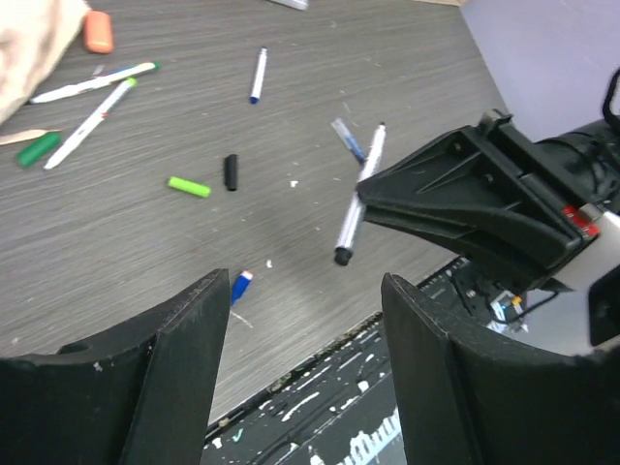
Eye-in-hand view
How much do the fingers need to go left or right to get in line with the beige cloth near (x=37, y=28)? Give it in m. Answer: 0.242 to the left
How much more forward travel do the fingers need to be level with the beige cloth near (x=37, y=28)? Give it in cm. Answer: 27.1
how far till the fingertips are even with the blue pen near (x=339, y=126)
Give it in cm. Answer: 36.3
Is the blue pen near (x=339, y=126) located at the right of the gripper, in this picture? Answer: yes
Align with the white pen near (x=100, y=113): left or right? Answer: left
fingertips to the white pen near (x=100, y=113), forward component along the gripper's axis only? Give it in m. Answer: 0.249
